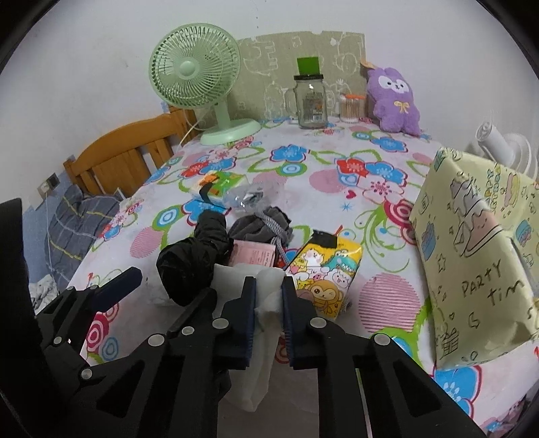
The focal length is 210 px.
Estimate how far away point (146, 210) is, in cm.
31.0
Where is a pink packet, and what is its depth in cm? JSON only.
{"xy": [253, 255], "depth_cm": 16.5}
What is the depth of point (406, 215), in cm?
20.8
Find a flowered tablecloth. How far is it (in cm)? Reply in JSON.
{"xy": [337, 182], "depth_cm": 27.4}
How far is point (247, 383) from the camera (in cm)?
9.3
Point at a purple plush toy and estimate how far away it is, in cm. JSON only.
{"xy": [396, 101], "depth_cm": 36.7}
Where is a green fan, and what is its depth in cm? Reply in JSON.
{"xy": [199, 77], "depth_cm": 32.7}
